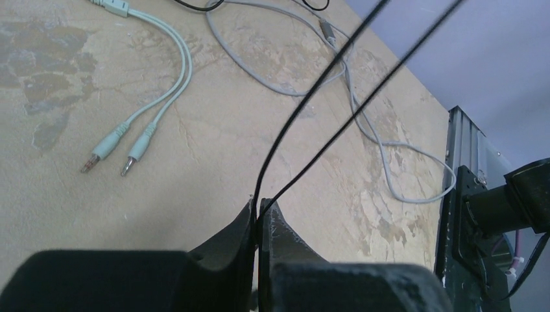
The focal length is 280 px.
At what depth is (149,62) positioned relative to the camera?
10.00 inches

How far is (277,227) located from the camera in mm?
107

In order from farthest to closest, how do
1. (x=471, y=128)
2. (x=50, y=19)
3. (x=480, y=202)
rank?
(x=471, y=128)
(x=480, y=202)
(x=50, y=19)

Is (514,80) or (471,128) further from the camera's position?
(471,128)

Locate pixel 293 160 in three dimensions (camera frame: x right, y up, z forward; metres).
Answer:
(0.015, -0.002, 0.295)

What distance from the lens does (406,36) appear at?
0.58 m

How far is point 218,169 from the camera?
0.24m

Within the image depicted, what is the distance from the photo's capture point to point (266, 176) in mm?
268

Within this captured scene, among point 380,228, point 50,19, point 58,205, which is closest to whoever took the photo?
point 58,205

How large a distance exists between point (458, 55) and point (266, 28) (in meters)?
0.43

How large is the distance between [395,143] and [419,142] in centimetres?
8.0

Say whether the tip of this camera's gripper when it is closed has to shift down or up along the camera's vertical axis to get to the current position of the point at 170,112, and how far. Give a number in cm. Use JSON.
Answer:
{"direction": "up", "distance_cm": 6.5}

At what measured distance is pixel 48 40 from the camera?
21.3 cm

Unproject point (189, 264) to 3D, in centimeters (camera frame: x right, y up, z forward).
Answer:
(-1.3, -1.5, 4.0)

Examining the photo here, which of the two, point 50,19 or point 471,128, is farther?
point 471,128

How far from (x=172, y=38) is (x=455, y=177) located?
1.504 feet

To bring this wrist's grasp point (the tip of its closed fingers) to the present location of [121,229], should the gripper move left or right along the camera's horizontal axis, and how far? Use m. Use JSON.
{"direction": "left", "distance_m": 0.097}

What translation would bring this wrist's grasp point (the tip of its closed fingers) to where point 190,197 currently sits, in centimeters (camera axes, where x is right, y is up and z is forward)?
(-6.2, -0.5, 7.1)

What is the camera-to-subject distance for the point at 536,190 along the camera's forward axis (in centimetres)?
33.8

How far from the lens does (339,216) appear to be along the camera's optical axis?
296 millimetres

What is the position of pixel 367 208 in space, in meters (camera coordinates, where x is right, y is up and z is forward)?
(0.103, -0.058, 0.324)

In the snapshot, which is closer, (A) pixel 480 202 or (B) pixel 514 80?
(A) pixel 480 202

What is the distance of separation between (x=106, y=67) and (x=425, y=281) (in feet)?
0.88

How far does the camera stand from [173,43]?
0.28 metres

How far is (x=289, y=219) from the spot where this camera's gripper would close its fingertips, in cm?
11.7

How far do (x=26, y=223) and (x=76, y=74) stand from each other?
11.6cm

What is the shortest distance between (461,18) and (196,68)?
0.53m
